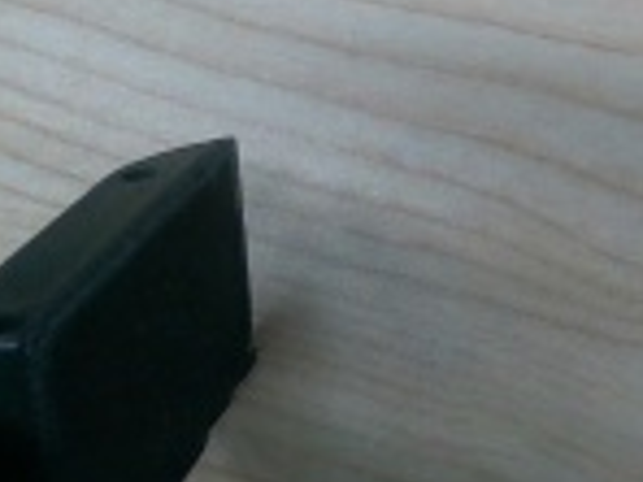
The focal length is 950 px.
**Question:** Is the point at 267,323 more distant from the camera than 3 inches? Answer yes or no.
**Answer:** yes

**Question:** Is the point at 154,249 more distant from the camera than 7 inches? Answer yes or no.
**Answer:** no

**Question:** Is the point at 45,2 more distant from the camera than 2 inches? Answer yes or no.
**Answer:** yes

